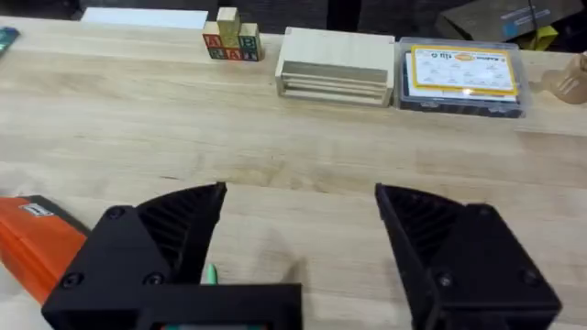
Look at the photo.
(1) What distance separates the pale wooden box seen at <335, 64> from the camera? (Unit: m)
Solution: 0.536 metres.
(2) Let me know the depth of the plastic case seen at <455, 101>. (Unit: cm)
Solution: 52.2 centimetres.
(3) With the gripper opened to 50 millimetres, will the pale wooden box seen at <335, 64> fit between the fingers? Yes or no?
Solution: No.
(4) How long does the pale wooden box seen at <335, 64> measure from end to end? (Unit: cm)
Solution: 18.5 centimetres.
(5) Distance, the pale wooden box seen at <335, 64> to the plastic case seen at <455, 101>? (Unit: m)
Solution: 0.196 metres.
